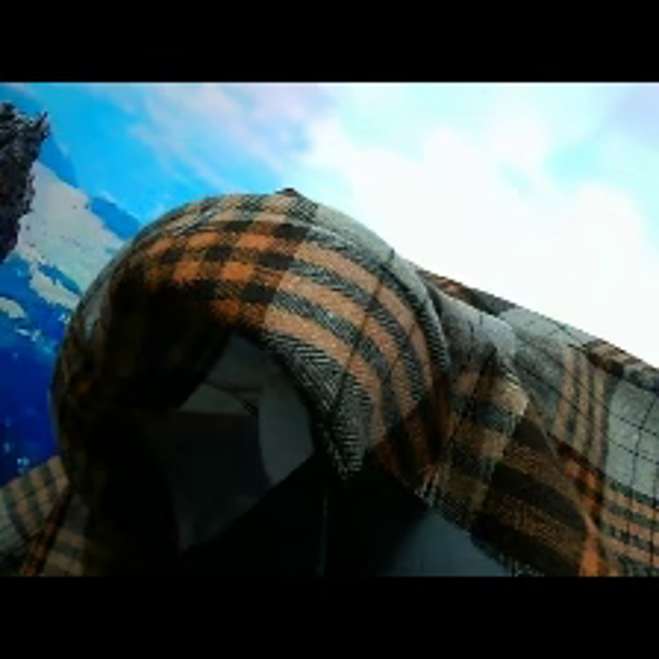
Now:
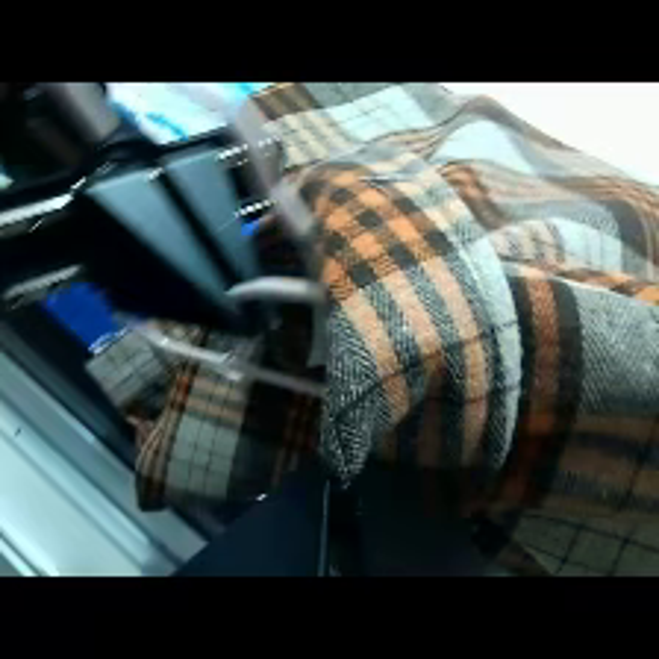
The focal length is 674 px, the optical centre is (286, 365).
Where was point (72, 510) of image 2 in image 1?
out of view
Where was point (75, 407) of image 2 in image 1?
out of view
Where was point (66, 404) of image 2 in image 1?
out of view
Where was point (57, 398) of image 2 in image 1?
out of view
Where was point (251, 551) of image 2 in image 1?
on the gripper
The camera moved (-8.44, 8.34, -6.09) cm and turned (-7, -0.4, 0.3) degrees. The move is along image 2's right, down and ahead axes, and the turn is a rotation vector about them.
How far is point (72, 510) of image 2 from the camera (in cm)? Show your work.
Match in image 1: out of view, so can't triangulate
Depth by eye ≈ 52.5 cm
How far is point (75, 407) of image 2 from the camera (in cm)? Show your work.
Match in image 1: out of view, so can't triangulate
Depth by eye ≈ 54.2 cm
